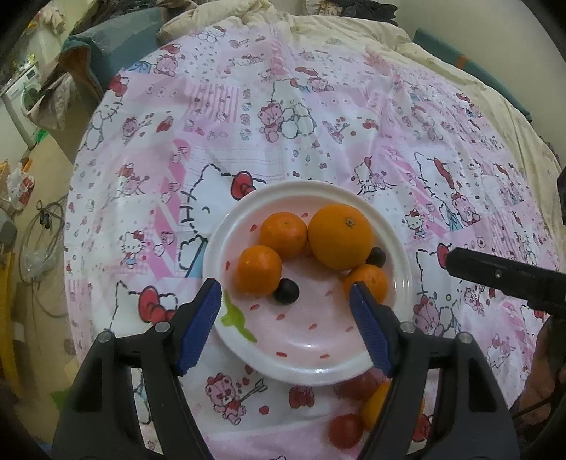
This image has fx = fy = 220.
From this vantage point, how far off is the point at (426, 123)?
about 31.9 cm
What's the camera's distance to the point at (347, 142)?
about 29.7 cm
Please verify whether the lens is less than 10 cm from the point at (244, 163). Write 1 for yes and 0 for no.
0
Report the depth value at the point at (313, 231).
about 19.4 cm
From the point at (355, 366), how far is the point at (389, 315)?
about 10.6 cm
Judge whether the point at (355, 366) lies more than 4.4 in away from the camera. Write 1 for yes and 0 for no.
1
